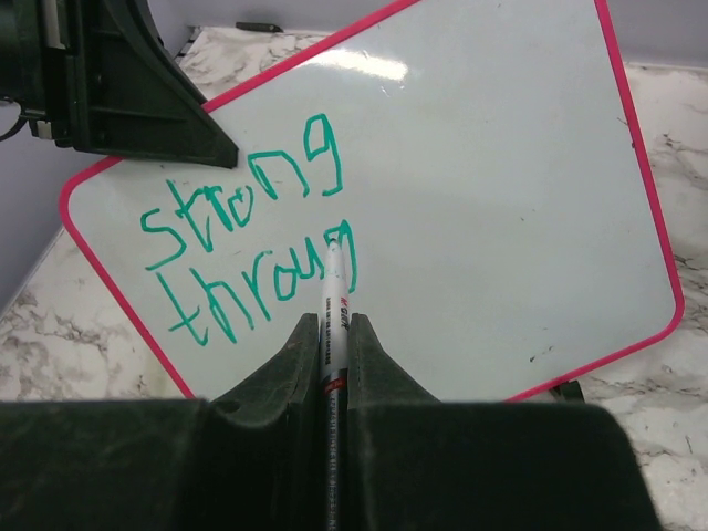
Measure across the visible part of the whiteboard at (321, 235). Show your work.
True size: about 35.6 cm
Edge pixels: (112, 291), (643, 150)
Apparent size = sqrt((643 - 112)^2 + (291 - 150)^2) = 549 px
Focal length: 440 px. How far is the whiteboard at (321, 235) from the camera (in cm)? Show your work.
Distance from the camera = focal length * true size / apparent size = 440 * 35.6 / 549 = 28.5 cm
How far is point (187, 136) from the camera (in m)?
0.25
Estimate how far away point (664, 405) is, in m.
0.32
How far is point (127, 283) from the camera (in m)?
0.29
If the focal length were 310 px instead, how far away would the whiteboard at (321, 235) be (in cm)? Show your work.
Distance from the camera = focal length * true size / apparent size = 310 * 35.6 / 549 = 20.1 cm
